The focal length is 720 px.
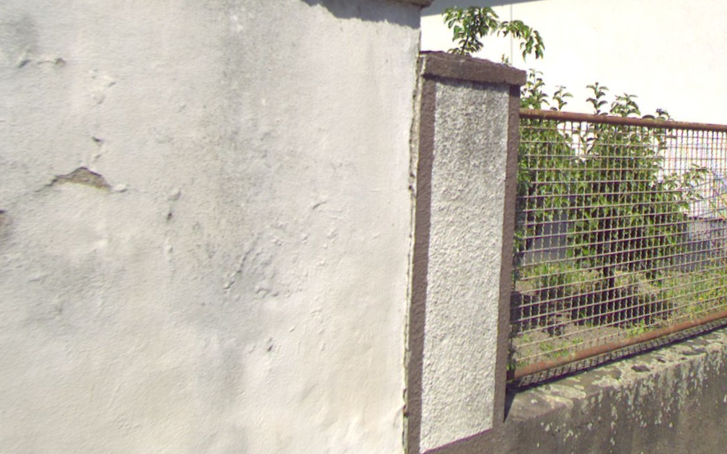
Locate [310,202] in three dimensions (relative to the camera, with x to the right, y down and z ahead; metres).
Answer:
(-0.82, -0.38, 11.62)

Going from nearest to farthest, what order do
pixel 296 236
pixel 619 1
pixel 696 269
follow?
pixel 696 269
pixel 619 1
pixel 296 236

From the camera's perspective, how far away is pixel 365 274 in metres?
9.77

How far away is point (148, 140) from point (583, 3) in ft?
32.9

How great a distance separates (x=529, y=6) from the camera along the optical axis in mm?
10865

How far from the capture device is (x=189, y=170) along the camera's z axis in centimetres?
151

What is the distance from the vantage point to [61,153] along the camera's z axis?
1.38 metres

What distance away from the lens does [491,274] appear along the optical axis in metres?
9.45

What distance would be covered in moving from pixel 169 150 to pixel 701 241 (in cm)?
893

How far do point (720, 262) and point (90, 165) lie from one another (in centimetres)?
739

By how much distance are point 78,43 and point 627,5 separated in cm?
989

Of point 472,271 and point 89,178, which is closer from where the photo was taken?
point 89,178

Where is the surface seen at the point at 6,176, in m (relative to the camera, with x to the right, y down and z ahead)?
(-0.63, -0.09, 1.35)

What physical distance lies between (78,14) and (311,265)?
30.5 feet

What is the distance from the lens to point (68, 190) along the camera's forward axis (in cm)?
149

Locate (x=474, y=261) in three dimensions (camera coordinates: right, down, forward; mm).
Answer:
(1487, 428, 9406)

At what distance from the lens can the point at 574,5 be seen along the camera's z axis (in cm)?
1035

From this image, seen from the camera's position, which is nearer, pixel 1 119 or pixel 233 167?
pixel 1 119

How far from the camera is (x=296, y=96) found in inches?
69.4

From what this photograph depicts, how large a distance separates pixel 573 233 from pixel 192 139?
17.6 feet

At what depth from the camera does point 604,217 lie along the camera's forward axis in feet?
21.2

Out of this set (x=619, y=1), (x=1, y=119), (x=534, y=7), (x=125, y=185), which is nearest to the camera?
(x=1, y=119)

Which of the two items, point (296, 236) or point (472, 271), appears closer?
point (472, 271)
